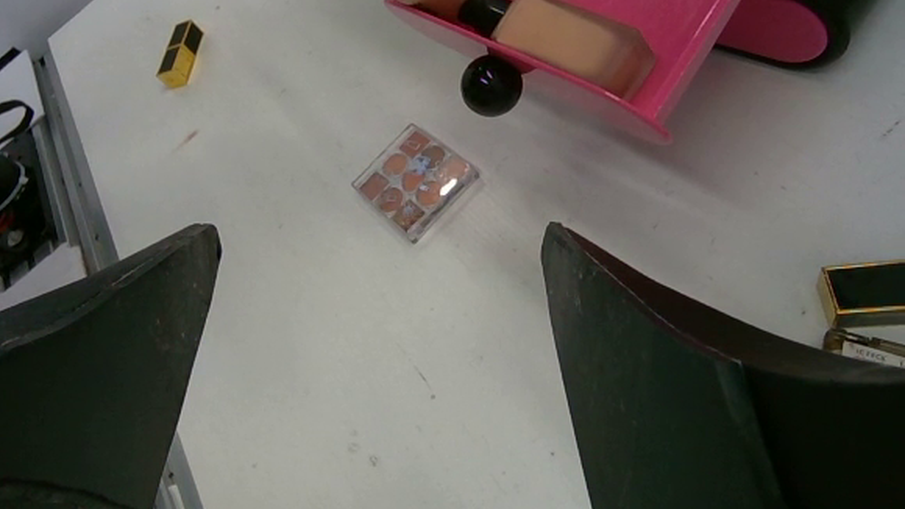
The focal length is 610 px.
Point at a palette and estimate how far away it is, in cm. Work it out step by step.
Position in the image: (417, 177)
Endpoints: (382, 215), (448, 147)
Size in pixels = √((448 − 382)² + (215 − 147)²) = 95 px
True size ≈ 6.7 cm
Depth = focal length × true size ÷ size in pixels = 610 × 6.7 ÷ 95 = 43.0 cm
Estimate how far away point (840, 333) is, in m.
0.274
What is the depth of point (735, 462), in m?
0.066
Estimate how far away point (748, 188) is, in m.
0.334
